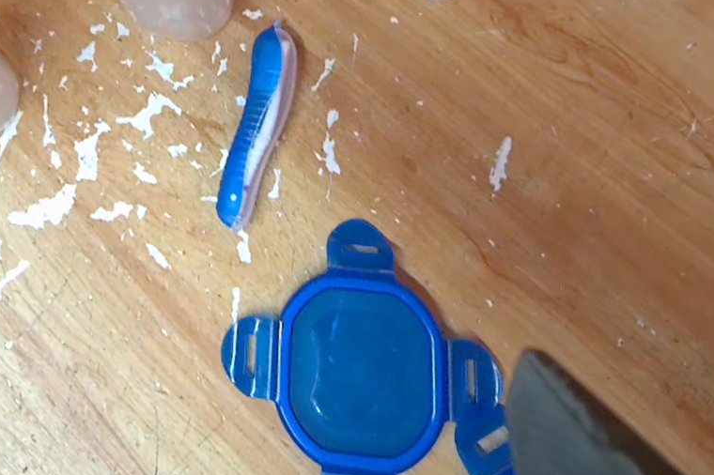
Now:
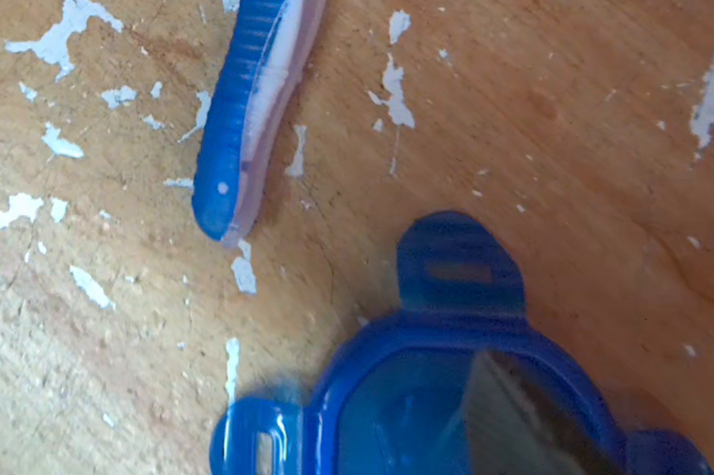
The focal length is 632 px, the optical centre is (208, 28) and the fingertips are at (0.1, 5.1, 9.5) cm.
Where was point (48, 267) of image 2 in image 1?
[134, 243]
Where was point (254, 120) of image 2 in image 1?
[251, 164]
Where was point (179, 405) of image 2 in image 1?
[205, 324]
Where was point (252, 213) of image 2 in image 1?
[248, 217]
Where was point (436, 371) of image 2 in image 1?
[347, 301]
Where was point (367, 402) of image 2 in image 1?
[309, 316]
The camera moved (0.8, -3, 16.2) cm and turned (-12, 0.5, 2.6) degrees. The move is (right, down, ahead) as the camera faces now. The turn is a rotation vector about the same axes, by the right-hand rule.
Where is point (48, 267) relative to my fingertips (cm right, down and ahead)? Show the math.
Match in image 1: (134, 243)
Lens distortion: small
Without the rotation = (134, 243) rotated by (12, -0.5, -2.6) degrees = (138, 106)
Parallax in y = 106 - 267 = -161 px
Pixels from centre = 106 - 28 = 78 px
Depth = (focal length * move down - pixels from centre * move ahead) / parallax = (632 * (-3) - 78 * 16.2) / (-161) = (-1896 - 1263.6) / (-161) = -3159.6 / (-161) = 19.6 cm
Right of the camera: about -5.0 cm
Down from the camera: about 6.9 cm
From the fingertips = (right, down, depth) - fingertips = (-5.0, 6.9, 19.6) - (0.1, 5.1, 9.5) = (-5.1, 1.8, 10.1) cm
Between the fingers? no
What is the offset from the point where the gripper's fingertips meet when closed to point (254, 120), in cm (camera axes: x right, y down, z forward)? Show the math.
Match in image 1: (251, 164)
Lens distortion: small, but non-square pixels can throw off triangulation
Depth by eye: about 17.7 cm
Right of the camera: about 1.3 cm
Down from the camera: about 2.4 cm
From the fingertips = (right, down, depth) - fingertips = (1.3, 2.4, 17.7) - (0.1, 5.1, 9.5) = (1.2, -2.7, 8.2) cm
Between the fingers? no
